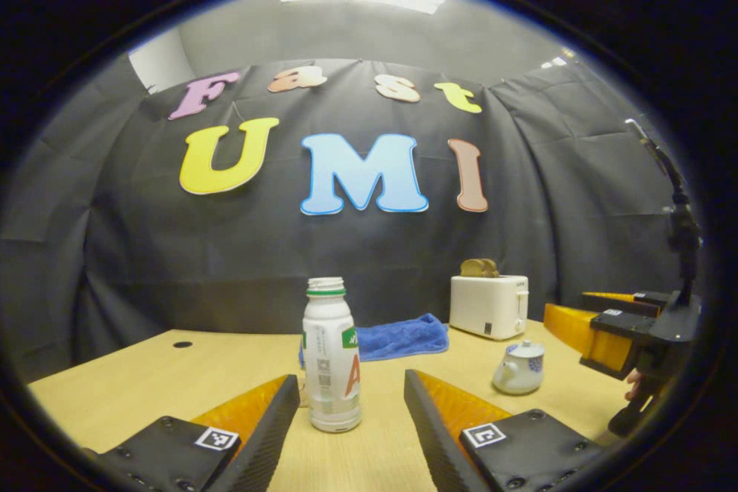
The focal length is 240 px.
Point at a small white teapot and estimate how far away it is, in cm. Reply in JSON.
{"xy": [518, 375], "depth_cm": 23.9}
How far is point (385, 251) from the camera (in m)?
0.689
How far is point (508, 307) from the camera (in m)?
0.493
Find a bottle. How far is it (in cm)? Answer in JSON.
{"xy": [329, 338], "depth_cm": 22.1}
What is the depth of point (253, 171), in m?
0.619
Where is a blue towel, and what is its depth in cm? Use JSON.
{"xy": [405, 338], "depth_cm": 53.3}
